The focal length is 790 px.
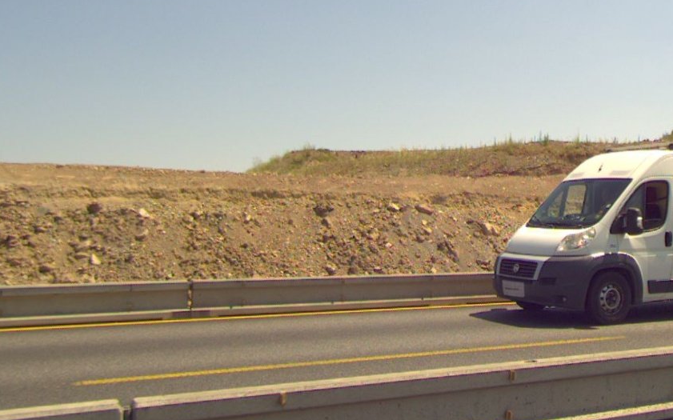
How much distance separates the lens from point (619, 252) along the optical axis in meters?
10.4

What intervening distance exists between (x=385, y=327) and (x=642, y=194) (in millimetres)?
5386

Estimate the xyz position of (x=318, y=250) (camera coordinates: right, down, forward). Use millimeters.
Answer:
(-342, 810, 17013)

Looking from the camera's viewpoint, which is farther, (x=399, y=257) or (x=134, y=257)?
(x=399, y=257)

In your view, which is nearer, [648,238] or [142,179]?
[648,238]

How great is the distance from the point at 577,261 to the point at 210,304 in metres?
5.15

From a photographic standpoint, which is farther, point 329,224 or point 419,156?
point 419,156

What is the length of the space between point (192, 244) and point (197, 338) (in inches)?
294

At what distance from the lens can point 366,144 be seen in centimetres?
7350

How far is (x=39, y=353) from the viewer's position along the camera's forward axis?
8.28 metres

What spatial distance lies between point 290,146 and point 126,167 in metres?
34.2

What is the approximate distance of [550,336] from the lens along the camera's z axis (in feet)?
29.2

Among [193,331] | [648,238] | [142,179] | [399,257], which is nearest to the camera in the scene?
[193,331]

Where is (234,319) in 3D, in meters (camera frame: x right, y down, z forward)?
(-1.27, 1.36, 10.61)

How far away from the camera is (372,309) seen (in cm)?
1173

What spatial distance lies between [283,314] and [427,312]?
1956mm

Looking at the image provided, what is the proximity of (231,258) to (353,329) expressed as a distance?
715 cm

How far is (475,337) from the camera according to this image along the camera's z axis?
889 centimetres

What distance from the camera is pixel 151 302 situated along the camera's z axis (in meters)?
11.3

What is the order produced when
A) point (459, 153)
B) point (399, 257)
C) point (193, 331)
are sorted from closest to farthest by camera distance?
point (193, 331) < point (399, 257) < point (459, 153)

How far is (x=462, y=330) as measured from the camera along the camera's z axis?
943 centimetres

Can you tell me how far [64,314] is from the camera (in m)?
10.8

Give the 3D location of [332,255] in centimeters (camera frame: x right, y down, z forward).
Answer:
(-3, 92, 1696)
